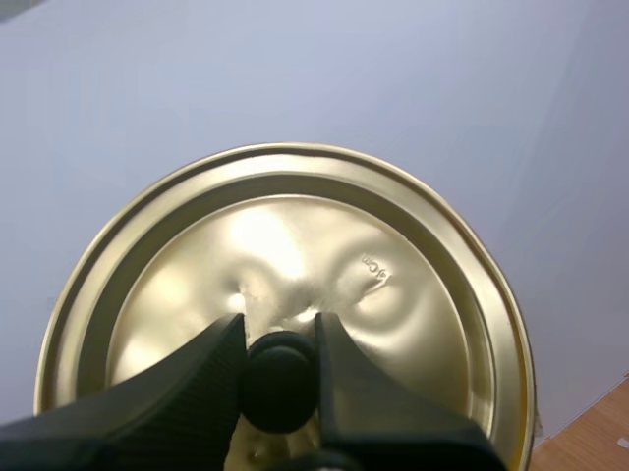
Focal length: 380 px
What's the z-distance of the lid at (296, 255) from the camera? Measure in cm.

Approximately 14.7 centimetres.

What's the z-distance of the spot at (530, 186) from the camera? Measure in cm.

Approximately 48.3 centimetres.

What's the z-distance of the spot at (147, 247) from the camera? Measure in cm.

Approximately 14.7 centimetres.

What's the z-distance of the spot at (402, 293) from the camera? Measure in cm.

Approximately 14.5 centimetres.

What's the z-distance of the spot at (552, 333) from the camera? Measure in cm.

Approximately 53.6 centimetres.

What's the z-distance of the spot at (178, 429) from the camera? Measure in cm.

Approximately 7.3 centimetres.

